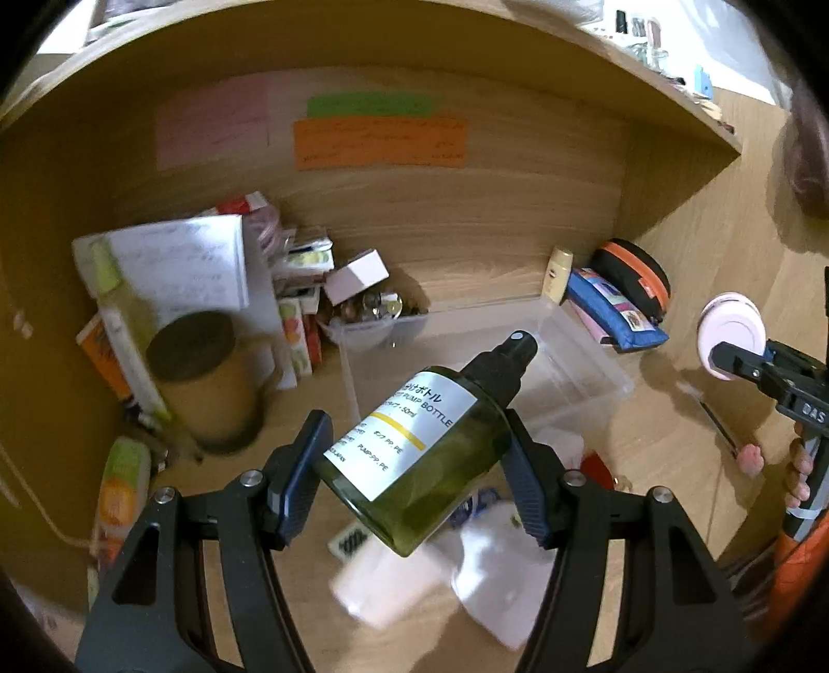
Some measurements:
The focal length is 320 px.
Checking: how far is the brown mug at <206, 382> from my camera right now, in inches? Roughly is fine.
8in.
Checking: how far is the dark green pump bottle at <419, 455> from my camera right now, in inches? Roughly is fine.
3in.
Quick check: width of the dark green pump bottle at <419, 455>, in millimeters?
40mm.
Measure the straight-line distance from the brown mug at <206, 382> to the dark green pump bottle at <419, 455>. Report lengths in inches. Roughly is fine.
8in.
